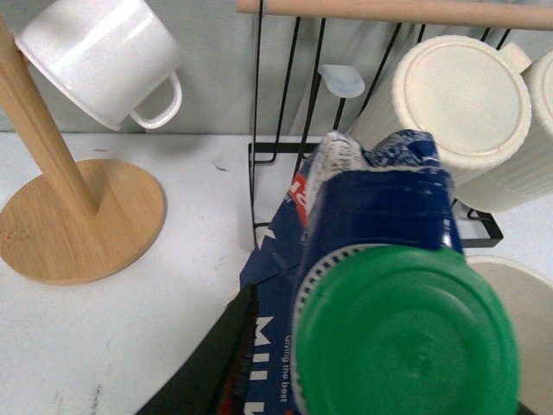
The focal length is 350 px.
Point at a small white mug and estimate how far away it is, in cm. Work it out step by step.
Position in the image: (99, 52)
Edges: (71, 99), (155, 15)
Size in the image = √((155 − 71)² + (99 − 15)²) = 119 px
Actual size ≈ 6.4 cm
Distance = focal length × actual size ÷ size in the image = 350 × 6.4 ÷ 119 = 18.8 cm
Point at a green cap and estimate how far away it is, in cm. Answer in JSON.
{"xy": [406, 338], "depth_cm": 5.4}
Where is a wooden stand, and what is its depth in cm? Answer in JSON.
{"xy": [79, 217], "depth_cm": 26.5}
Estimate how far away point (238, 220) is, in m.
0.303
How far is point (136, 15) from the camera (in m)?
0.181
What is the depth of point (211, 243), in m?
0.287
